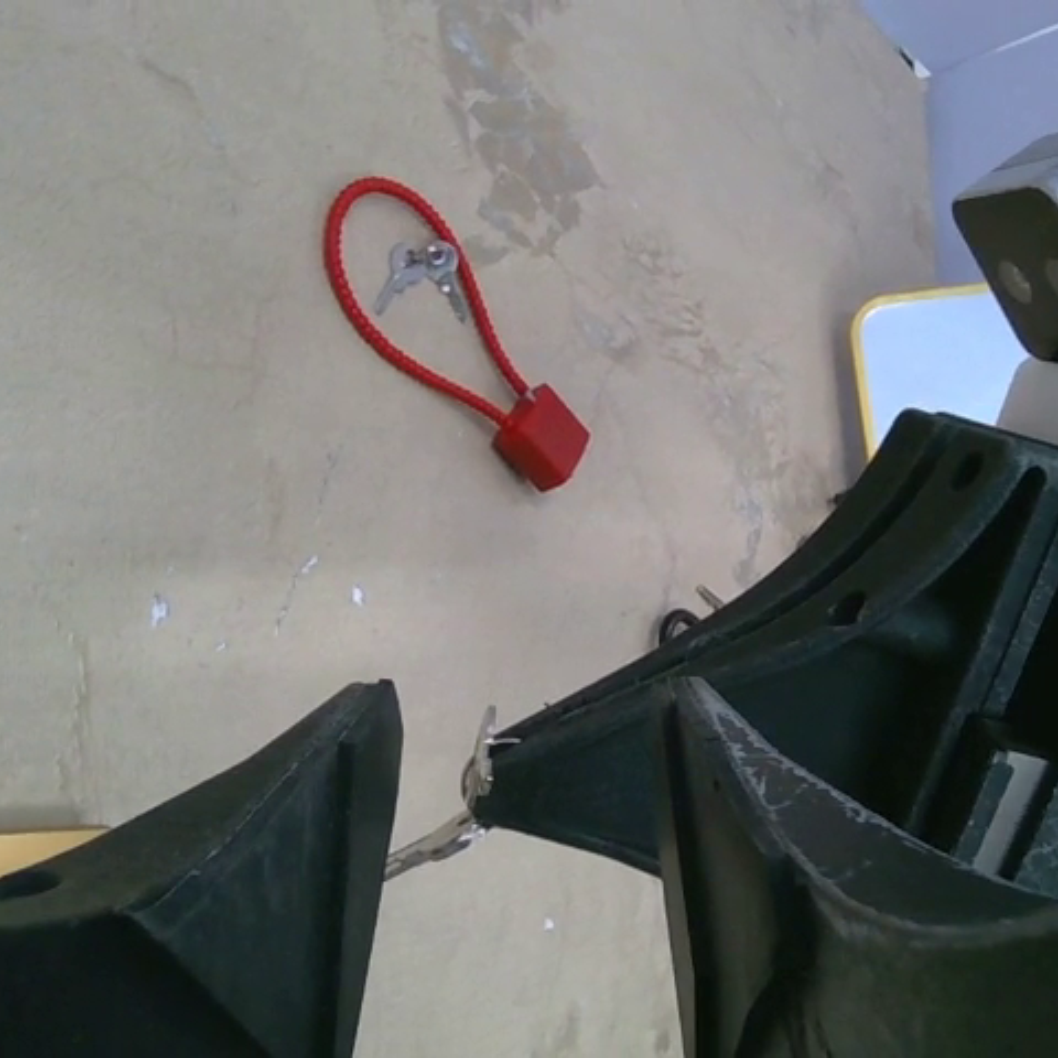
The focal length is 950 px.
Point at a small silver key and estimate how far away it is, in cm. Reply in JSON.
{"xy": [444, 258], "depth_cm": 36.6}
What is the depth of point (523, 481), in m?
0.40
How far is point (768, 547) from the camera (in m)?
0.56
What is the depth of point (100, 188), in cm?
26.8
